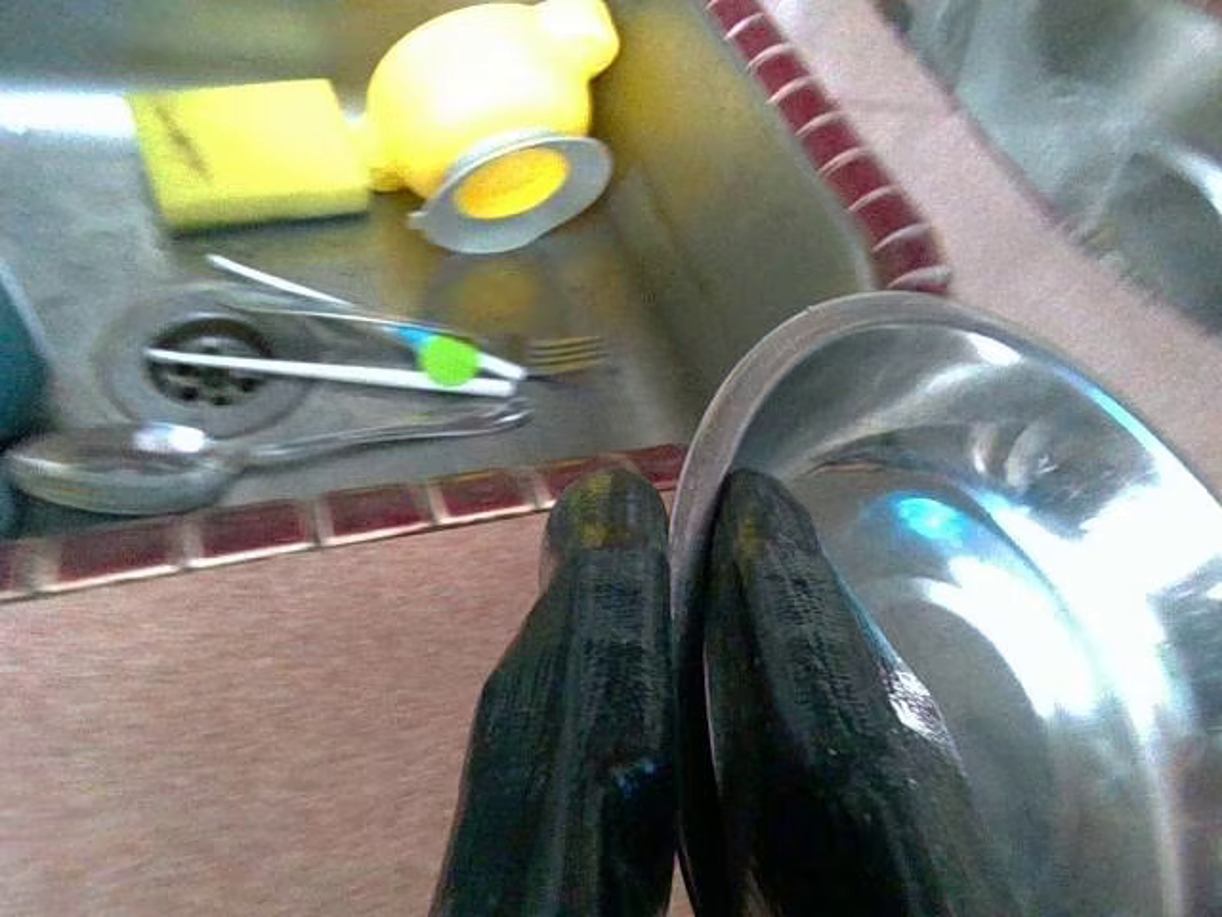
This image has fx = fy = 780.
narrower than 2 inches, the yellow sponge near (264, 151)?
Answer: No.
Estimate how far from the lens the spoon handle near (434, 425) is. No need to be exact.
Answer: 13 inches.
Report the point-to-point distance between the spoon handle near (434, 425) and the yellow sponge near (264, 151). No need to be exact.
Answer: 6 inches.
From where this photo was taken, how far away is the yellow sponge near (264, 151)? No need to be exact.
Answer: 13 inches.
